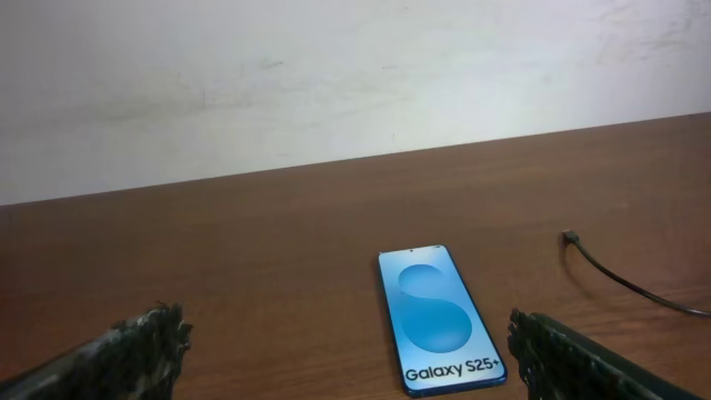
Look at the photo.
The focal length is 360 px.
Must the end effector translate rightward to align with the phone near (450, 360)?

Yes

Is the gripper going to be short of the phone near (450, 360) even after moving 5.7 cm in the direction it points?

Yes

